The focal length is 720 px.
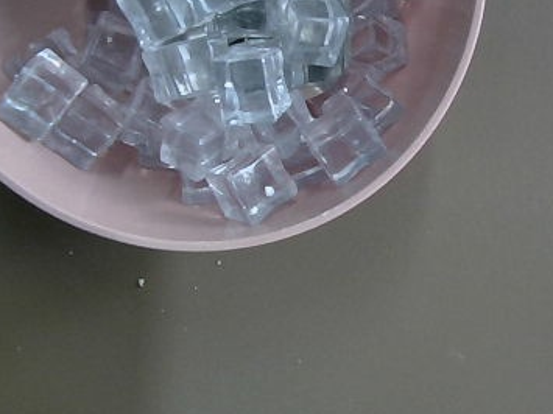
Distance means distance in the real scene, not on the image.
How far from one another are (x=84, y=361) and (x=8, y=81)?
0.455 feet

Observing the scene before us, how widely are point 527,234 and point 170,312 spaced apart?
7.05 inches

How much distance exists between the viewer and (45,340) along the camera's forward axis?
0.357 meters

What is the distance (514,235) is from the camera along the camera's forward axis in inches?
13.70

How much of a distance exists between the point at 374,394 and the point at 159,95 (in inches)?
7.23

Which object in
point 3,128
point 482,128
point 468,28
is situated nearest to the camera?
point 468,28

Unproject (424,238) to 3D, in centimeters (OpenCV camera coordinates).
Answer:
(7.3, 1.6, 34.9)

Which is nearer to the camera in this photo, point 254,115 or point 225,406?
point 254,115

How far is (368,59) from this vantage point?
29.8 centimetres

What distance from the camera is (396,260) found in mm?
350

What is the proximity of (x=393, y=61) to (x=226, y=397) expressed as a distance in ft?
0.592

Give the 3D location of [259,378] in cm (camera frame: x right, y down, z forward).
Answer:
(-0.8, 8.4, 35.6)

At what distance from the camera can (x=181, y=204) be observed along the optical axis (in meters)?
0.296

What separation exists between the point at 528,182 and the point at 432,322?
0.278ft

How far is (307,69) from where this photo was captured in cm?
27.0

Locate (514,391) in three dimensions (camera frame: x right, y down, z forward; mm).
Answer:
(120, 94, 354)

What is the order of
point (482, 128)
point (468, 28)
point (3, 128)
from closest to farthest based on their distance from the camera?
point (468, 28) → point (3, 128) → point (482, 128)

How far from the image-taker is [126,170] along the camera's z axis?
308 millimetres

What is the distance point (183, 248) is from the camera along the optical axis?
25.4 centimetres

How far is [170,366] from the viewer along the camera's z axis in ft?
1.169

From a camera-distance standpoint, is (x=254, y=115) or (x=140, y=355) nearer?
(x=254, y=115)

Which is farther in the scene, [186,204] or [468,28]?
[186,204]

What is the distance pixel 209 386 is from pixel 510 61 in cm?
21.7
